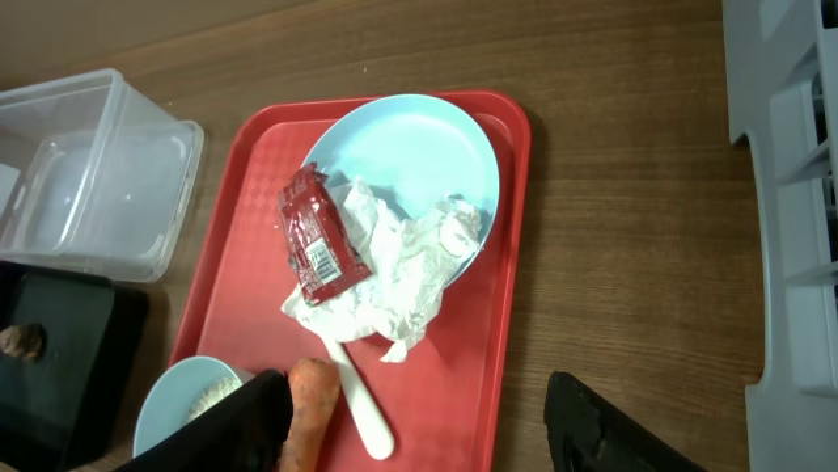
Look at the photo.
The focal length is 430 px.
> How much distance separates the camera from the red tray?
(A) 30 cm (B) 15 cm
A
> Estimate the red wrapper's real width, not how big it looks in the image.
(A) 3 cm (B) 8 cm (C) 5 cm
C
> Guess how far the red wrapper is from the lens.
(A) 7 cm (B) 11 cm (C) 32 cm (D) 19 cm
C
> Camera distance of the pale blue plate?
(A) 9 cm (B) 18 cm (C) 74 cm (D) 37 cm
D
